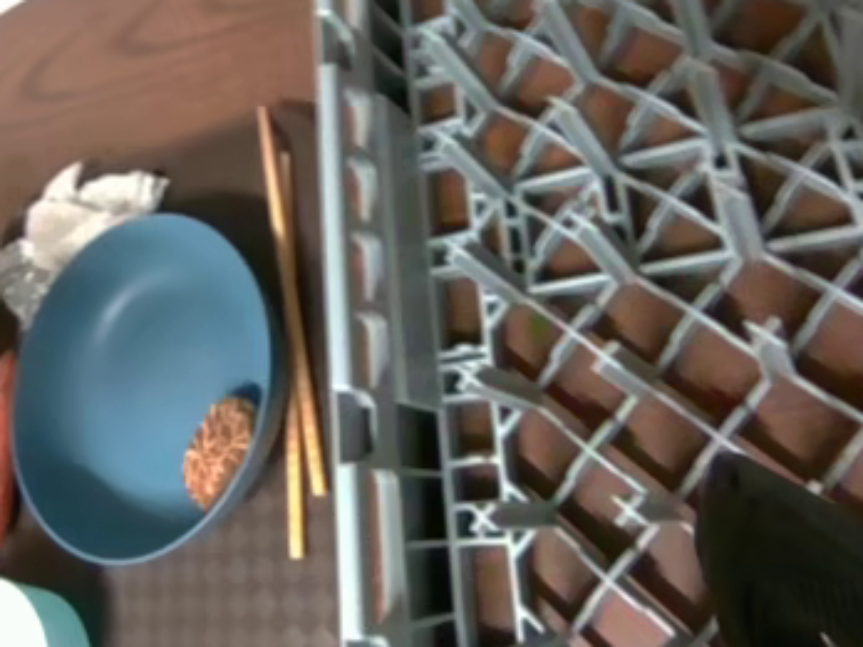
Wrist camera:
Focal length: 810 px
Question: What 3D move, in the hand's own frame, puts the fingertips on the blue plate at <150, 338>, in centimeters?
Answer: Left 11.1 centimeters, down 21.3 centimeters and forward 38.0 centimeters

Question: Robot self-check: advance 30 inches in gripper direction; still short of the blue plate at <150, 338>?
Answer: No

